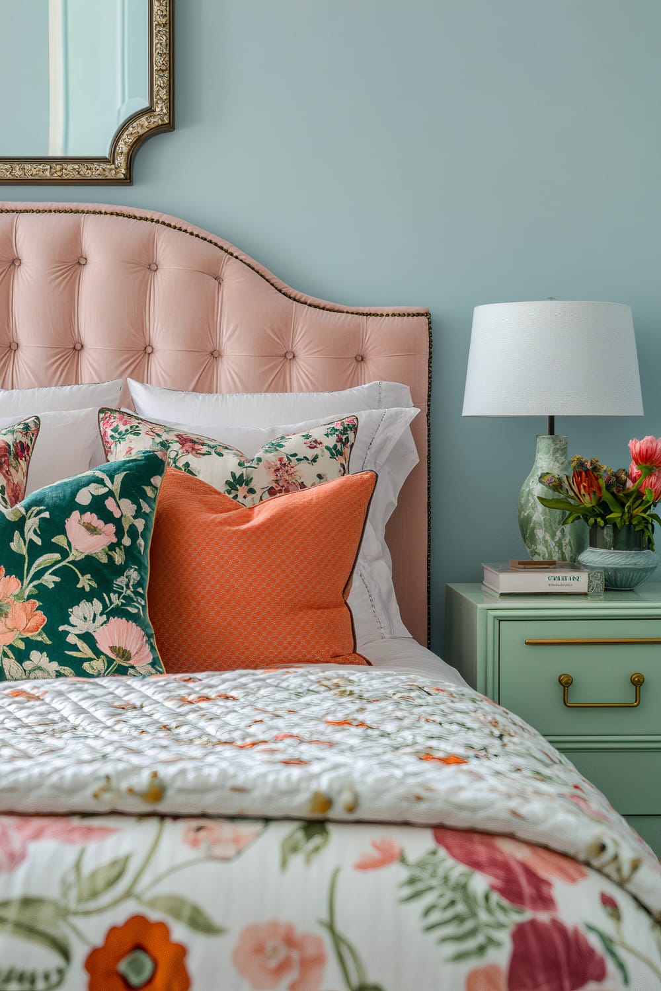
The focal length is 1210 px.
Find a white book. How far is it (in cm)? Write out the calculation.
Pixel: (535, 579)
Edge pixels: (482, 578), (587, 580)
Span in the image = sqrt((587 - 482)^2 + (580 - 578)^2) = 105 px
True span ≈ 24.0 cm
Depth = focal length * true span / span in the image = 1210 * 24.0 / 105 = 276.6 cm
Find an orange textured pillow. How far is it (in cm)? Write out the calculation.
Pixel: (255, 575)
Edge pixels: (150, 602), (357, 547)
Span in the image = sqrt((357 - 150)^2 + (602 - 547)^2) = 214 px
True span ≈ 40.7 cm
Depth = focal length * true span / span in the image = 1210 * 40.7 / 214 = 230.1 cm
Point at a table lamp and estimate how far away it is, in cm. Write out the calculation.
Pixel: (552, 388)
Edge pixels: (546, 558), (554, 300)
Span in the image = sqrt((554 - 546)^2 + (558 - 300)^2) = 258 px
True span ≈ 61.1 cm
Depth = focal length * true span / span in the image = 1210 * 61.1 / 258 = 286.6 cm
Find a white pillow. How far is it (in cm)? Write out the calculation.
Pixel: (293, 412)
Edge pixels: (131, 378), (408, 634)
Span in the image = sqrt((408 - 131)^2 + (634 - 378)^2) = 377 px
True span ≈ 90.1 cm
Depth = focal length * true span / span in the image = 1210 * 90.1 / 377 = 289.2 cm
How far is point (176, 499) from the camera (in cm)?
235.7
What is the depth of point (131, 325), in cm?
303.9
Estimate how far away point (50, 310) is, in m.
3.021
